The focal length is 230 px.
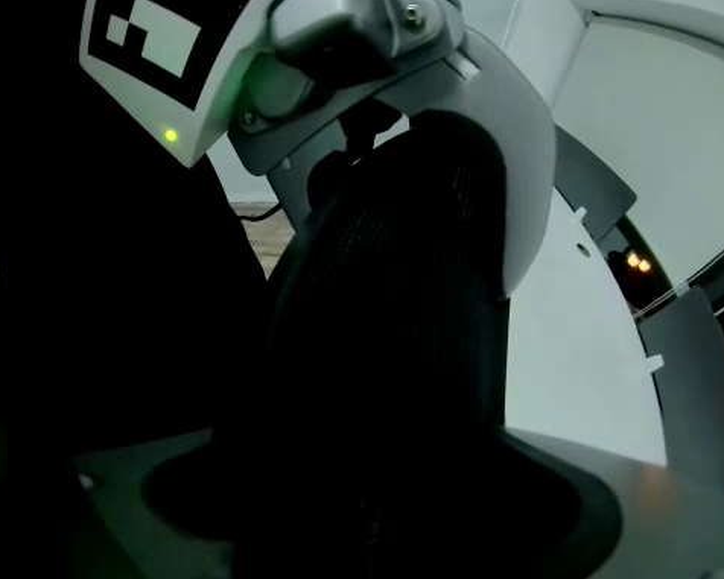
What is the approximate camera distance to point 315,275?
0.319ft

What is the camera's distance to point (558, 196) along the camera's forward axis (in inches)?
31.37

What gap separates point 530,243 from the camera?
0.077m

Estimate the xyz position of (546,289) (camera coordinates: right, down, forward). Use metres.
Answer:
(0.490, -0.009, 0.506)

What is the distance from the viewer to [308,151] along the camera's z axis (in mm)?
86

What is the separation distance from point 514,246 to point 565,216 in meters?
1.024

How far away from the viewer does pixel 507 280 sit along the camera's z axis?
9.4 cm

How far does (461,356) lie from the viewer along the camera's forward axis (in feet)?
0.305

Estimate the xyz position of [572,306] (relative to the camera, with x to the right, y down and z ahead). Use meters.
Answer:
(0.569, 0.034, 0.482)

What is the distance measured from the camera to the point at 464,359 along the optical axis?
9.3 centimetres

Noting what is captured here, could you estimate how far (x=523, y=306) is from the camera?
1.548 feet

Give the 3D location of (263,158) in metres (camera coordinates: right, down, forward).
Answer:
(-0.043, -0.057, 0.090)

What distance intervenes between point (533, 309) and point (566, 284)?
192mm

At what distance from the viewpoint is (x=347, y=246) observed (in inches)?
4.03
